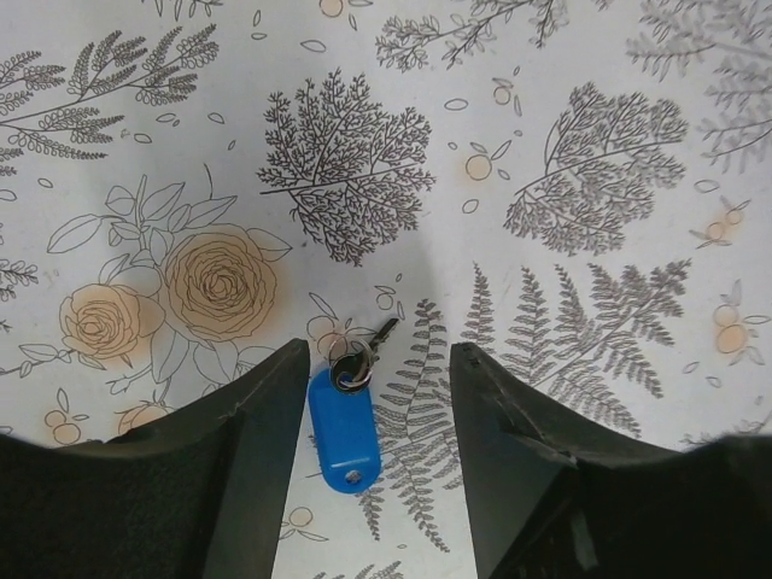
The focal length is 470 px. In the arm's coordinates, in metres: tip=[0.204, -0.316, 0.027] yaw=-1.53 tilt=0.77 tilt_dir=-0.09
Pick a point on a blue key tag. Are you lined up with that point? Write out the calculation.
Blue key tag: pixel (341, 415)
Where the gripper would land if lowered vertically: (371, 341)
Gap right in the picture ≈ -0.011 m
Gap up in the picture ≈ -0.027 m
Picture right, in the arm's axes = (cos(yaw), sin(yaw)) = (cos(-1.53), sin(-1.53)) = (0.041, -0.999)
Picture up, in the arm's axes = (-sin(yaw), cos(yaw)) = (0.999, 0.041)
Move = gap right · picture right + gap up · picture up = -0.011 · (0.041, -0.999) + (-0.027) · (0.999, 0.041) = (-0.027, 0.010) m
New position = tip + move = (0.204, -0.316) + (-0.027, 0.010) = (0.177, -0.306) m
Distance to move = √((-0.027)² + 0.010²) = 0.029 m
Lined up (within 0.02 m)? 0.029 ≥ 0.02, so no
